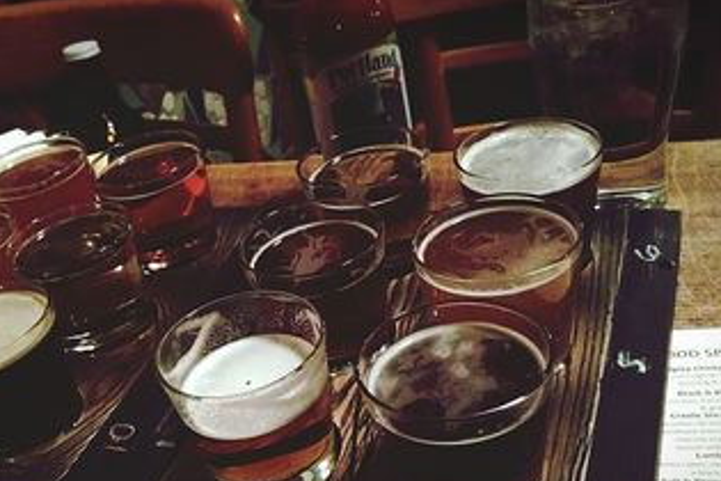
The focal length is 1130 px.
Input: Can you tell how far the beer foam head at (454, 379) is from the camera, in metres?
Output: roughly 0.419 m
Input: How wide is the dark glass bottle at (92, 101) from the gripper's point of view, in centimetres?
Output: roughly 5.0 cm
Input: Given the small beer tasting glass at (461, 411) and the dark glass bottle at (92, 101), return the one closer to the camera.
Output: the small beer tasting glass
